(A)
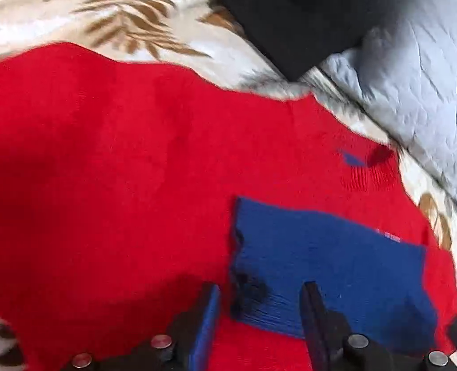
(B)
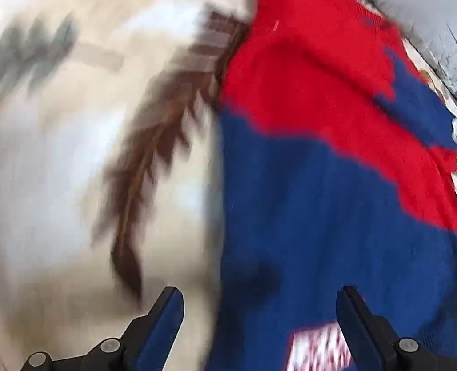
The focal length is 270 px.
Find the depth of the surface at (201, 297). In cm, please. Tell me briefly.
Estimated at 13.0 cm.
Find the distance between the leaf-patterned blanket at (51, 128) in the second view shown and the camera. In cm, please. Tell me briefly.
Close to 11.4 cm.
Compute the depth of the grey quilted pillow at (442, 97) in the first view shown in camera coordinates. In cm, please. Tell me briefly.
That's 30.0 cm.
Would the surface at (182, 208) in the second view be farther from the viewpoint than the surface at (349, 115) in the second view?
nope
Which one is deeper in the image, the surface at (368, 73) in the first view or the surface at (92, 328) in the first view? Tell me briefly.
The more distant is the surface at (368, 73) in the first view.
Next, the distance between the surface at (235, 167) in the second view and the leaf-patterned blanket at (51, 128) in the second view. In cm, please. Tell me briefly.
Straight line: 10.1 cm.
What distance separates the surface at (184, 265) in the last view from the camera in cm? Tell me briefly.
13.0 cm or so.
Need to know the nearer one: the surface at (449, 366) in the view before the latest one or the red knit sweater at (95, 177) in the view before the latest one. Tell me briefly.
The surface at (449, 366) in the view before the latest one sits closer.
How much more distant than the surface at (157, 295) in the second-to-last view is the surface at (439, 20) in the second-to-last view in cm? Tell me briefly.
That's about 13.3 cm.
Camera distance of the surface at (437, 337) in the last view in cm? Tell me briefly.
Around 20.8 cm.
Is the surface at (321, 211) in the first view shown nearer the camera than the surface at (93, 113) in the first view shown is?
nope
